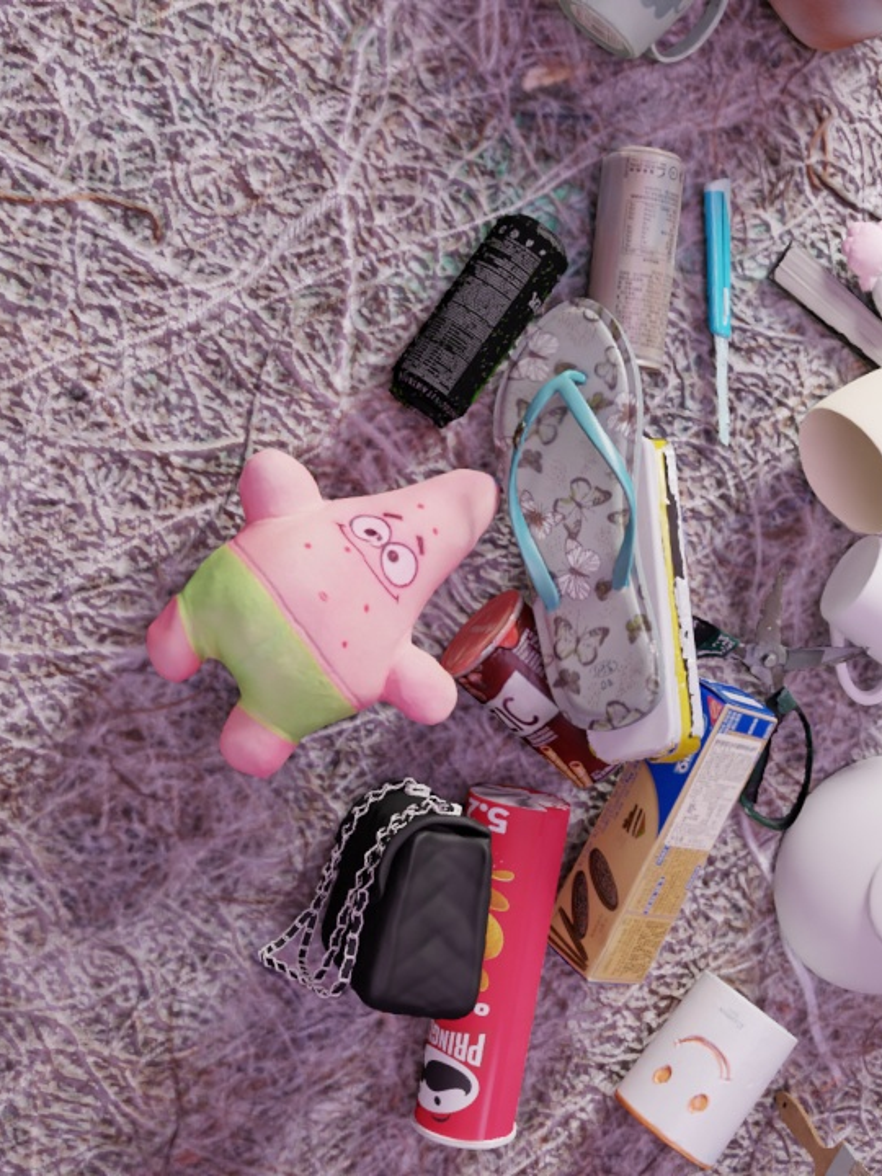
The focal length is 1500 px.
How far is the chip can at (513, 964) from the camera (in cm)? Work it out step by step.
Edge pixels: (522, 788), (460, 1147)
Physical span across the view ≈ 23.7 cm
Span in pixels = sqrt((522 - 460)^2 + (1147 - 788)^2) = 364 px
Depth = focal length * physical span / span in pixels = 1500 * 23.7 / 364 = 97.7 cm
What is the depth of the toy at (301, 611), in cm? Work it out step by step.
Edge pixels: (487, 474), (234, 768)
Physical span across the view ≈ 23.3 cm
Span in pixels = sqrt((487 - 234)^2 + (768 - 474)^2) = 388 px
Depth = focal length * physical span / span in pixels = 1500 * 23.3 / 388 = 90.1 cm
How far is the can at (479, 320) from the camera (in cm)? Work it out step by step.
Edge pixels: (544, 228), (415, 409)
Physical span across the view ≈ 13.8 cm
Span in pixels = sqrt((544 - 415)^2 + (409 - 228)^2) = 222 px
Depth = focal length * physical span / span in pixels = 1500 * 13.8 / 222 = 93.2 cm
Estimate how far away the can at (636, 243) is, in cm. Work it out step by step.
Edge pixels: (658, 149), (637, 362)
Physical span across the view ≈ 13.7 cm
Span in pixels = sqrt((658 - 637)^2 + (362 - 149)^2) = 214 px
Depth = focal length * physical span / span in pixels = 1500 * 13.7 / 214 = 96.0 cm
